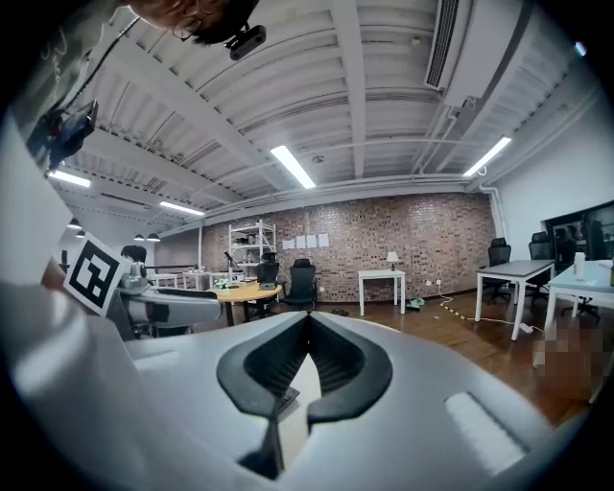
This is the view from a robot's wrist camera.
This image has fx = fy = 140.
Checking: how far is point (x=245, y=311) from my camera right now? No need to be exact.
The camera is 184 centimeters from point (x=245, y=311).
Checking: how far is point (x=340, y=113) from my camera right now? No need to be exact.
The camera is 152 centimeters from point (x=340, y=113).
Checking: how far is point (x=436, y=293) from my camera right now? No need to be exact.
The camera is 239 centimeters from point (x=436, y=293).
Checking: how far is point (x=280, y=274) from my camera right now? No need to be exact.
The camera is 345 centimeters from point (x=280, y=274).
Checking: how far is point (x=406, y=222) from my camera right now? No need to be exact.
The camera is 273 centimeters from point (x=406, y=222).
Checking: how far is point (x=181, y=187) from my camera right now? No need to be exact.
The camera is 276 centimeters from point (x=181, y=187).
